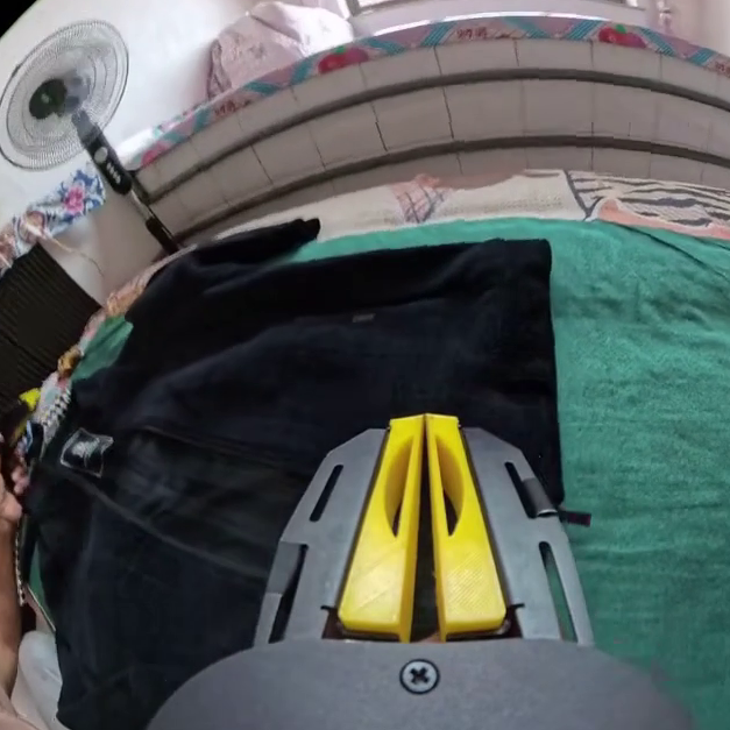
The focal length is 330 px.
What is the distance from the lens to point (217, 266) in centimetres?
48.4

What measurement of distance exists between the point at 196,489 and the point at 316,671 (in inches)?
13.22

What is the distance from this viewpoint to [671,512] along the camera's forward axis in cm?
14.7

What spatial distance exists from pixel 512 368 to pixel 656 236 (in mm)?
299

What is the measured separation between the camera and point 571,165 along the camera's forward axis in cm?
85.1

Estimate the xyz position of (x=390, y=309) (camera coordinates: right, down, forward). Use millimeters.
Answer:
(26, -60, 350)

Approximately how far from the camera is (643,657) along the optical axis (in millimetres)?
98

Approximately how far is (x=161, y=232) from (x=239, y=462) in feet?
3.953

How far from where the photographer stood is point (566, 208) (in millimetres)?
413

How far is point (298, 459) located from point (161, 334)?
1.204ft

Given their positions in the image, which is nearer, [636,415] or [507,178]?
[636,415]

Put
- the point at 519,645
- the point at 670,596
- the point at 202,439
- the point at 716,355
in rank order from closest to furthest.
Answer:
the point at 519,645
the point at 670,596
the point at 716,355
the point at 202,439

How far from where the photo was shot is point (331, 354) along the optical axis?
0.336 metres

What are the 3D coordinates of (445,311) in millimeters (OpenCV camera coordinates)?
(77, -54, 315)

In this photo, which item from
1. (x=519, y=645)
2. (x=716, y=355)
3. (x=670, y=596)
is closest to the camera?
(x=519, y=645)

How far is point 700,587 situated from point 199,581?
42.4 cm

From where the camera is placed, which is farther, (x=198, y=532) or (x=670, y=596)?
(x=198, y=532)

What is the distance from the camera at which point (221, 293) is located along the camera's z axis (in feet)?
1.454

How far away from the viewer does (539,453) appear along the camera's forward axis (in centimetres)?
19.7

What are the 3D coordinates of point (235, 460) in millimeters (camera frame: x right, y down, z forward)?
(-133, 90, 311)

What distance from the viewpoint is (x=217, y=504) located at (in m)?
0.295

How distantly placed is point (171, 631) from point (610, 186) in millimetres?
850

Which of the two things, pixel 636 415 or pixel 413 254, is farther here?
pixel 413 254
